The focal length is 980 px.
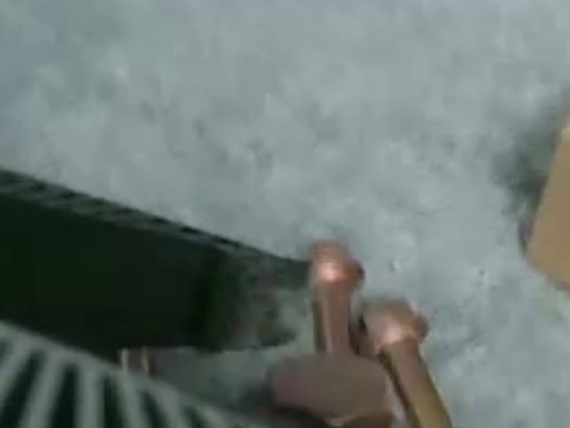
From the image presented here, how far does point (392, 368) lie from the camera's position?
252 mm

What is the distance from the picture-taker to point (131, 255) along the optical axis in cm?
12.9

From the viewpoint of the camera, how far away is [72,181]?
307 millimetres

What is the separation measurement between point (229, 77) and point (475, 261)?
112 mm

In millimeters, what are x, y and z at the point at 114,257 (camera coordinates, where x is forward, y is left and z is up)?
(129, 22, -6)

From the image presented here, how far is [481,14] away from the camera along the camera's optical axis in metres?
0.38

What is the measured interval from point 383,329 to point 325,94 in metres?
0.11

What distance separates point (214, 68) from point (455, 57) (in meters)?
0.09

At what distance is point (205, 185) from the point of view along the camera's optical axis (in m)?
0.31

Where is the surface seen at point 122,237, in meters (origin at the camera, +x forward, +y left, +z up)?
(0.129, 0.021, -0.003)

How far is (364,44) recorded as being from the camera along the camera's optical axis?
36.1cm

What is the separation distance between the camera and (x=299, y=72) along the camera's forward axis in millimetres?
348

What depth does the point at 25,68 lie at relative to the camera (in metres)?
0.34

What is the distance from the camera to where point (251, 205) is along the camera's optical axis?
0.30m

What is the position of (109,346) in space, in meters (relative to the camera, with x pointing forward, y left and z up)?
(0.129, 0.023, -0.017)
